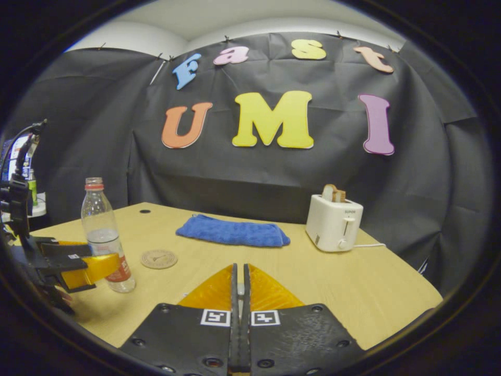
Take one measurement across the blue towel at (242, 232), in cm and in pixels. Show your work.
Actual span ~ 35.4 cm
Edge pixels: (183, 225), (289, 238)
Span in pixels = sqrt((289 - 183)**2 + (238 - 225)**2) = 107 px
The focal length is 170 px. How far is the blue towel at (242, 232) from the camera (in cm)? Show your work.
Depth = focal length * actual span / span in pixels = 170 * 35.4 / 107 = 56.2 cm
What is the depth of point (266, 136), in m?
0.699
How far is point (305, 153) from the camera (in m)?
0.641
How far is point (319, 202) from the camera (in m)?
0.522
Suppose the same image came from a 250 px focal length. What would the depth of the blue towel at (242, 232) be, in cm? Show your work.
Depth = focal length * actual span / span in pixels = 250 * 35.4 / 107 = 82.7 cm
